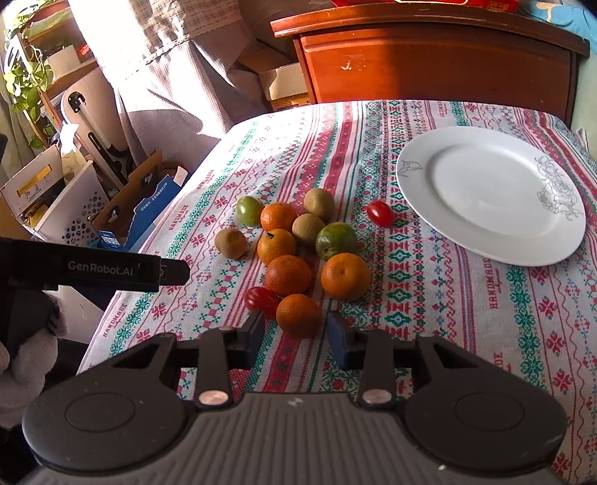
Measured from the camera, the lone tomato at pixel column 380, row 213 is 0.219 m away.
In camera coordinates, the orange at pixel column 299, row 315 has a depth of 0.152 m.
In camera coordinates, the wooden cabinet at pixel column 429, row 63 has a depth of 0.294 m.
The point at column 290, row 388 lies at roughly 0.157 m from the camera.
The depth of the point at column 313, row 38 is 0.325 m.
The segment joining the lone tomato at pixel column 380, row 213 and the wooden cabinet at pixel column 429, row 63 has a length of 0.275 m.
